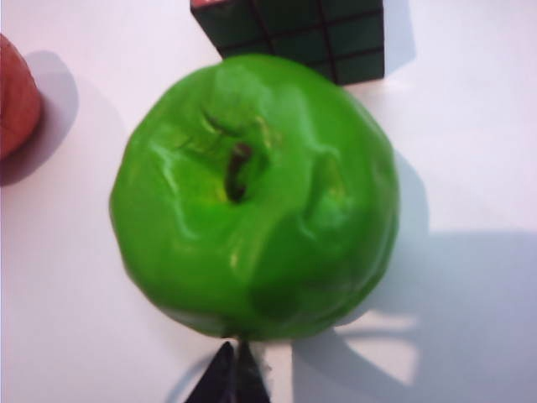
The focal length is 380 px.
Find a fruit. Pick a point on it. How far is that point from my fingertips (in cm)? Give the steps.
Where the fingertips would meet: pixel (237, 348), depth ≈ 9.6 cm
Fruit: pixel (254, 201), depth ≈ 8.3 cm
Forward = object depth - fingertip depth = 8.3 - 9.6 = -1.3 cm
Right of the fingertips ≈ 0.5 cm
Down from the fingertips ≈ -3.7 cm
Straight-line distance = sqrt(forward^2 + right^2 + down^2) = sqrt((-1.3)^2 + 0.5^2 + (-3.7)^2) = 4.0 cm
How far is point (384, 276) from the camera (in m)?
0.136
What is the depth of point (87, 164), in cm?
18.8
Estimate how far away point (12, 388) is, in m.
0.172
